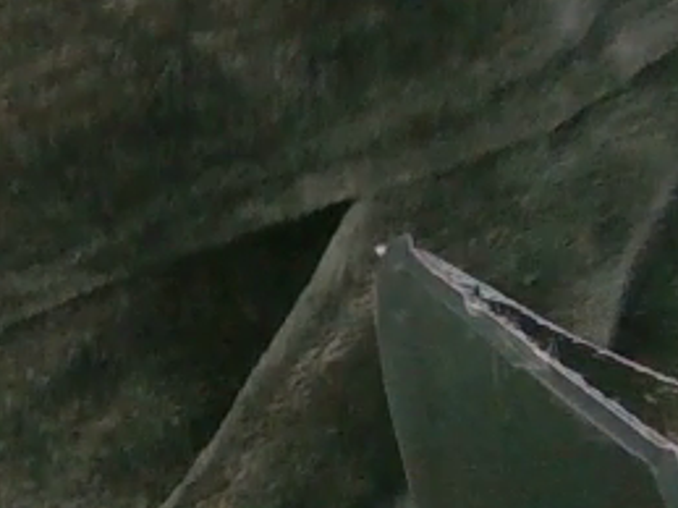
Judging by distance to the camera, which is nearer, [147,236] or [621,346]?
[147,236]

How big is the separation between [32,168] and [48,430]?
0.056 metres

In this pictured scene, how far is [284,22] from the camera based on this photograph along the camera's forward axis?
16.5 centimetres

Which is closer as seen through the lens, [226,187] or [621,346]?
[226,187]

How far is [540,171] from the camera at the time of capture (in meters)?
0.194

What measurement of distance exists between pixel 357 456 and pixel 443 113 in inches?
2.26

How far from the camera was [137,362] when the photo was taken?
19.8 centimetres

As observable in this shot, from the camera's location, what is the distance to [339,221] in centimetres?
19.3

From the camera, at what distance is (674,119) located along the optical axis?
0.678 ft

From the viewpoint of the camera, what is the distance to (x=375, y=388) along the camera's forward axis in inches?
7.48

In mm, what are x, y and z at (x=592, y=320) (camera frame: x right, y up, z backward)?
(40, -10, -202)

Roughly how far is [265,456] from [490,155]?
0.198 ft

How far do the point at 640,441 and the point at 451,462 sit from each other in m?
0.038

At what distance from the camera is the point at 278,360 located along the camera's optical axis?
7.33 inches

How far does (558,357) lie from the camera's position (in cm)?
11.1

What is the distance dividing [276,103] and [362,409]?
53 millimetres

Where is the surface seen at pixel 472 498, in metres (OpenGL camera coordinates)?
(0.012, -0.024, -0.122)

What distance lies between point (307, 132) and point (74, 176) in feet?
0.119

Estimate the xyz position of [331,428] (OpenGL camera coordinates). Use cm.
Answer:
(-0.2, -2.8, -19.0)

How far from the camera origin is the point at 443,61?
0.581 feet
